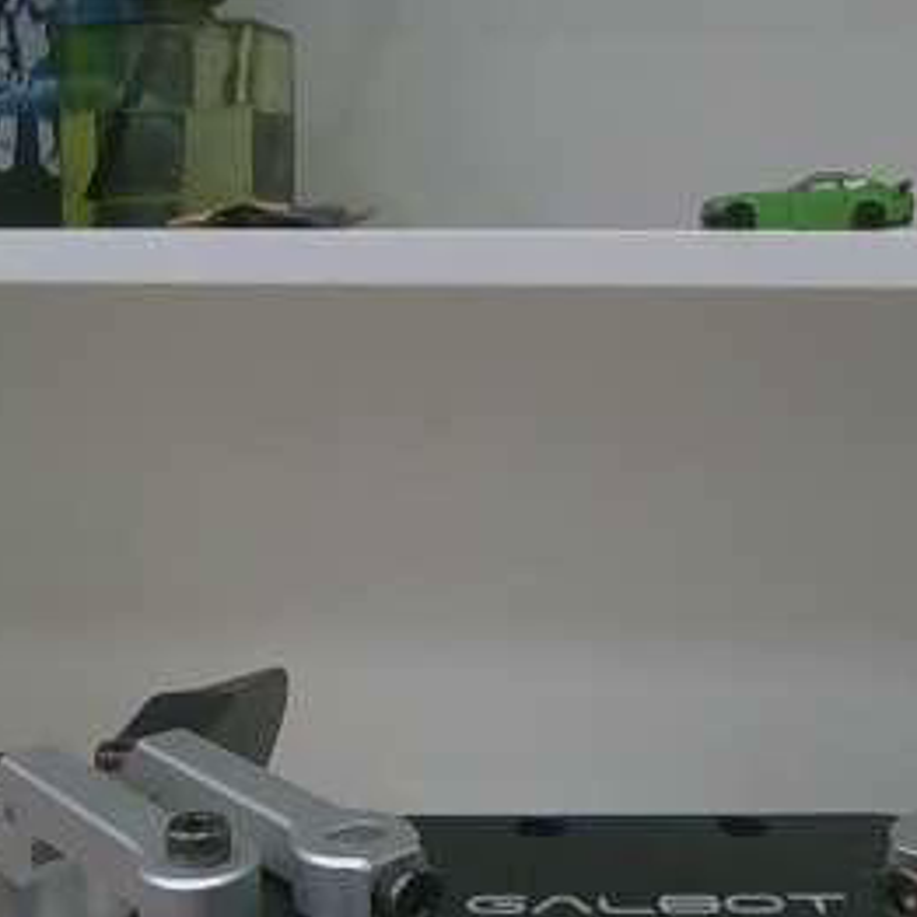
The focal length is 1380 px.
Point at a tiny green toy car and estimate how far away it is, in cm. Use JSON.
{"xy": [827, 201], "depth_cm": 52.7}
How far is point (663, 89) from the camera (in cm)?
67.5
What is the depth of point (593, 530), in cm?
69.9
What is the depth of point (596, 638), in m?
0.704
